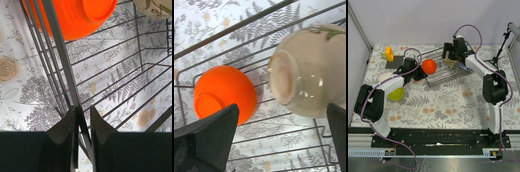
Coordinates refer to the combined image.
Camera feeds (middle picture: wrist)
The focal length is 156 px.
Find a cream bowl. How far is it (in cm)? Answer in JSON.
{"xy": [316, 71], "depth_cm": 13.9}
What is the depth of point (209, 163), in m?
0.091
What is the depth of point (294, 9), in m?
0.282
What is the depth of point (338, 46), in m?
0.140
